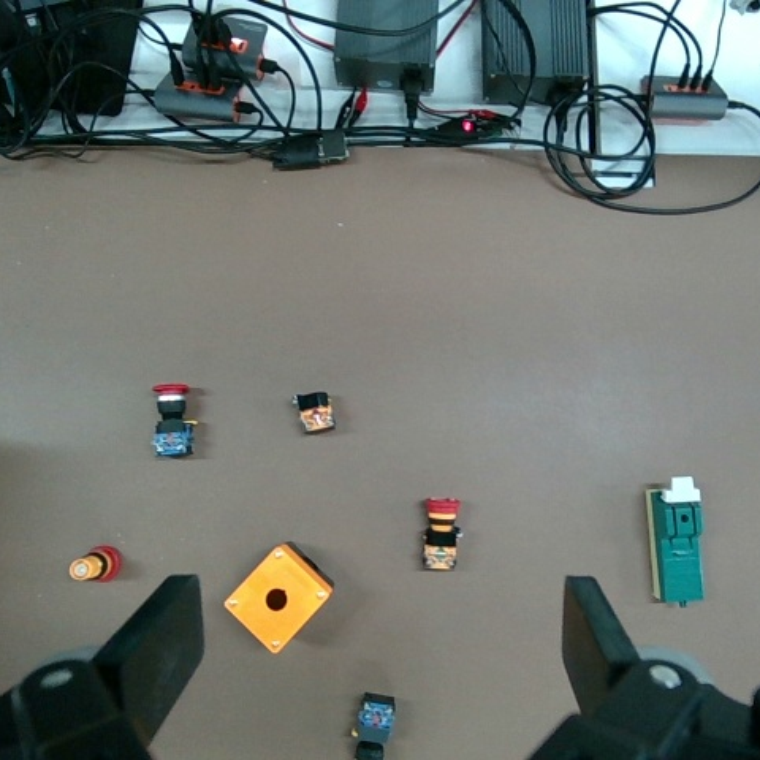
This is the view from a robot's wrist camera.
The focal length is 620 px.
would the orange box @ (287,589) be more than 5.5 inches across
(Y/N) N
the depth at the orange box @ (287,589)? 60.9 centimeters
